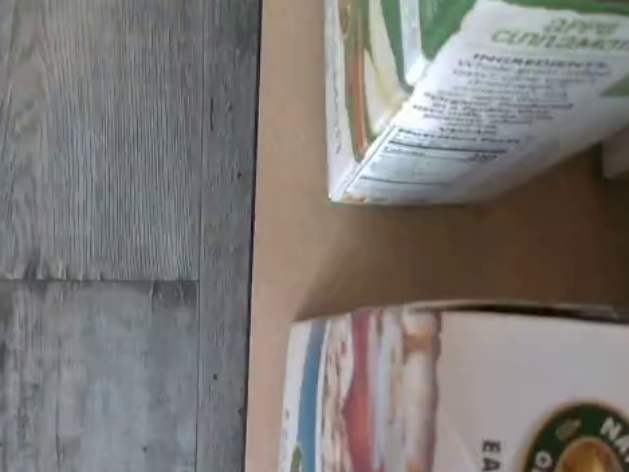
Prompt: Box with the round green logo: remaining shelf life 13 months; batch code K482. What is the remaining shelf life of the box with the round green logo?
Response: 13 months

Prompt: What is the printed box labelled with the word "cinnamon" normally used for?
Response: Packaging a food product

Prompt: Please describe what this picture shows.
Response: Two printed food boxes rest on a brown surface beside grey wood-look planks.

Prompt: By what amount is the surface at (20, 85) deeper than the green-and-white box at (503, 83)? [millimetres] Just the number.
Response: 239

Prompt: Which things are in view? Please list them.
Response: Printed food boxes, a brown surface, grey wood-look planks

